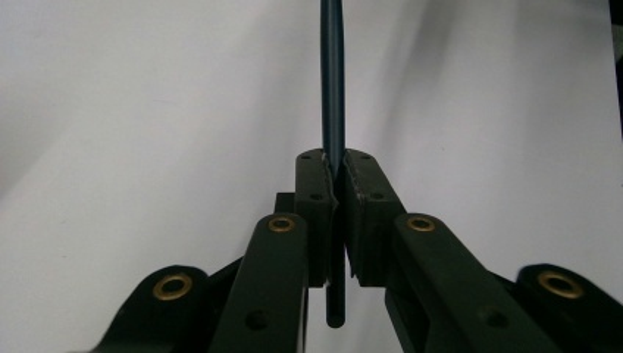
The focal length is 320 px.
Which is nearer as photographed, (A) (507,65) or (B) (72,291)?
(B) (72,291)

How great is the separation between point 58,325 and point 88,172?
70 mm

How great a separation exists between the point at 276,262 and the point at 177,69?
17.3 centimetres

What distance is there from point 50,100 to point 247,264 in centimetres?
19.2

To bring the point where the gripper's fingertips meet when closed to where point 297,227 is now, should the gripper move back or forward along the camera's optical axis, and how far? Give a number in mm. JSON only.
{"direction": "back", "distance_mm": 41}

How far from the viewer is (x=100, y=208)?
15.0cm

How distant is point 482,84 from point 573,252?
0.344ft

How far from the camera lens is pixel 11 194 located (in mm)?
152

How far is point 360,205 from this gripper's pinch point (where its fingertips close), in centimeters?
3.4

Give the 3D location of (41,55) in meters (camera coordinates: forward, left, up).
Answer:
(0.197, 0.168, 0.076)

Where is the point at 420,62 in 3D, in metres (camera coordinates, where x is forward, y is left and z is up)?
(0.203, -0.070, 0.073)

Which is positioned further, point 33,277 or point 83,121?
point 83,121

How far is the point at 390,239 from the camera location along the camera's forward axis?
7.9cm

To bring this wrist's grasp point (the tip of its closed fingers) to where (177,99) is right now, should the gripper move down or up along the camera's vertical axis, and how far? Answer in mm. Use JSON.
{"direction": "up", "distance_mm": 46}

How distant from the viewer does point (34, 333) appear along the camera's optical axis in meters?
0.12

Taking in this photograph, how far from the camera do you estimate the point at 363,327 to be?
129 millimetres

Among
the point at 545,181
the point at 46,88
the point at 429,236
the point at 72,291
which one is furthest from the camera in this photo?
the point at 46,88

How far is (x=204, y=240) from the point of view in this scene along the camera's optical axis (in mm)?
144

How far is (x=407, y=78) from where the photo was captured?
0.641 feet

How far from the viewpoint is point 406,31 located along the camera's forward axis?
8.54 inches

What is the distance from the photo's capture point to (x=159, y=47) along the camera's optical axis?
0.665 ft

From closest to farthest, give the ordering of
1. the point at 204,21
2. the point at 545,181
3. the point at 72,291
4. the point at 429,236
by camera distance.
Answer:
the point at 429,236 < the point at 72,291 < the point at 545,181 < the point at 204,21

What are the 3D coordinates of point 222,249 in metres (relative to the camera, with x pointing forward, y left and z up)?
(0.142, 0.040, -0.032)

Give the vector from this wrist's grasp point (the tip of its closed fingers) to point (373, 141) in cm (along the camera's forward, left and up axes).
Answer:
(6.1, -2.4, 2.1)

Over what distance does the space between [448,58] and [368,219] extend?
17.2cm

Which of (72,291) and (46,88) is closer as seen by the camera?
(72,291)

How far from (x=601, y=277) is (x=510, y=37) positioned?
0.16 meters
